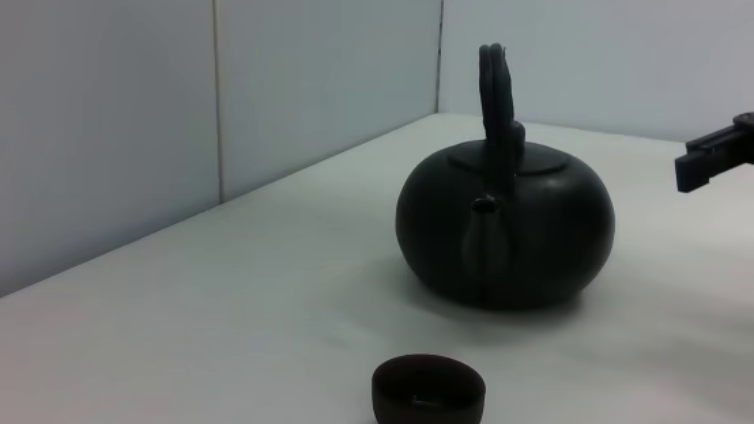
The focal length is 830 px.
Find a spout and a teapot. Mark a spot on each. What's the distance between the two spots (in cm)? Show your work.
Spout: at (486, 239), depth ~ 46.4 cm
Teapot: at (506, 219), depth ~ 47.1 cm
Gap across the image ~ 1.7 cm
Depth gap = 47.1 - 46.4 = 0.7 cm
Total distance = sqrt(gap across the image**2 + depth gap**2) = sqrt(1.7**2 + 0.7**2) = 1.8 cm
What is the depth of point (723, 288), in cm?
53.5
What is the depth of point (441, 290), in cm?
51.0
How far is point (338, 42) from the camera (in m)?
0.802
